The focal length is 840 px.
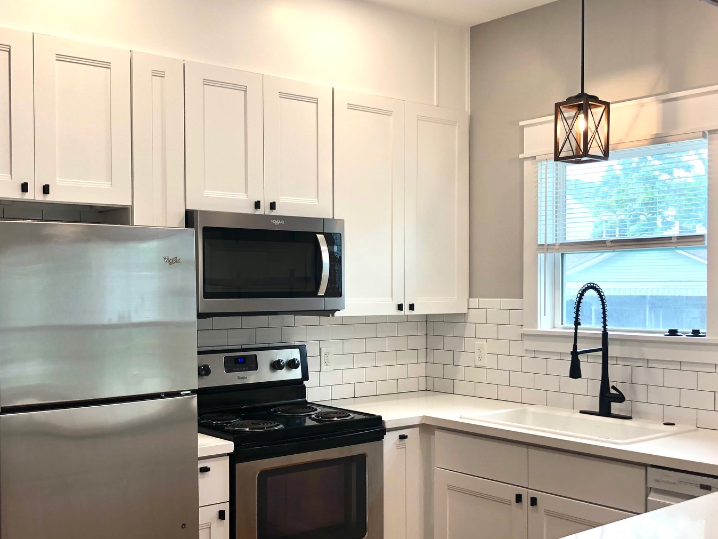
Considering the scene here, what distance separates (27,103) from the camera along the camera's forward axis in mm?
2801

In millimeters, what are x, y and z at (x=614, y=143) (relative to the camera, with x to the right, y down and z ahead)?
(1090, -533, 3620)

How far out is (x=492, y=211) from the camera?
4154 mm

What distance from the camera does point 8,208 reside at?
3.05 metres

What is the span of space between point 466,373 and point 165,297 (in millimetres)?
1962

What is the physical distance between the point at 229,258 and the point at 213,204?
0.72ft

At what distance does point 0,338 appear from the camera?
7.78ft

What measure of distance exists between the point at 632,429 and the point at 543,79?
1.64 m

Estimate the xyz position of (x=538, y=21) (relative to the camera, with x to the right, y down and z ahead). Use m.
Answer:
(0.83, -1.15, 3.96)

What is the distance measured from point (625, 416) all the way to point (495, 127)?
152 centimetres

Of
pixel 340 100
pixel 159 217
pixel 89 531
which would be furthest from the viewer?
pixel 340 100

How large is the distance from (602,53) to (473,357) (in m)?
1.55

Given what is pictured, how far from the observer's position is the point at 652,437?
119 inches

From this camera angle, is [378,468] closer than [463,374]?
Yes

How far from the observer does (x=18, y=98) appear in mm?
2780

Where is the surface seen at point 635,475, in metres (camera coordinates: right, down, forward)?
(0.94, 0.70, 2.85)

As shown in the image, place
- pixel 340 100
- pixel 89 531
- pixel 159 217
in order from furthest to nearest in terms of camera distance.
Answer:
pixel 340 100
pixel 159 217
pixel 89 531

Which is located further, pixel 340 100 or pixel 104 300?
pixel 340 100

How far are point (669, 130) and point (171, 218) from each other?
2.00 m

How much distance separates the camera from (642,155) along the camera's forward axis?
141 inches

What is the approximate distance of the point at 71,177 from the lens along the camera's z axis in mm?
2891

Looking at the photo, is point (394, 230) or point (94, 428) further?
point (394, 230)

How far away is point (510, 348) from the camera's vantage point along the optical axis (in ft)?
13.2
